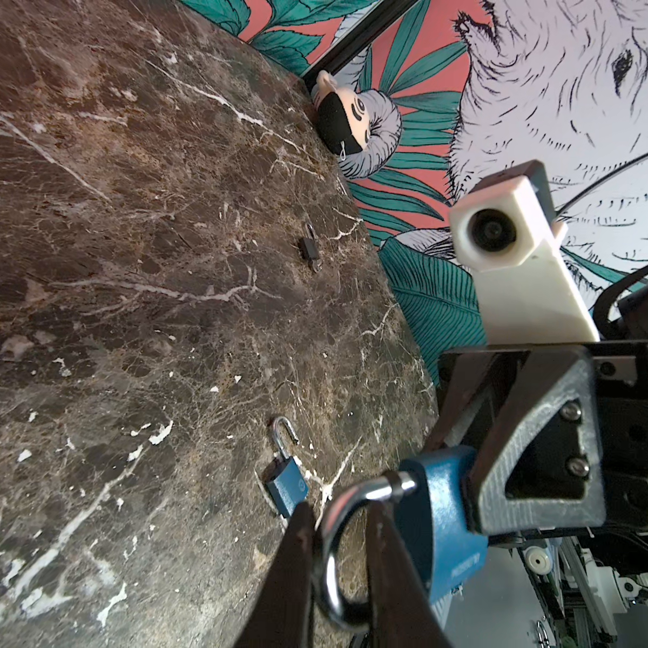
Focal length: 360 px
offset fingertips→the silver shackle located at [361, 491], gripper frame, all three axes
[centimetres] Right 0.6 cm / up 0.7 cm / forward 0.3 cm
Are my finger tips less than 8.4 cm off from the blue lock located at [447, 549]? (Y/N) Y
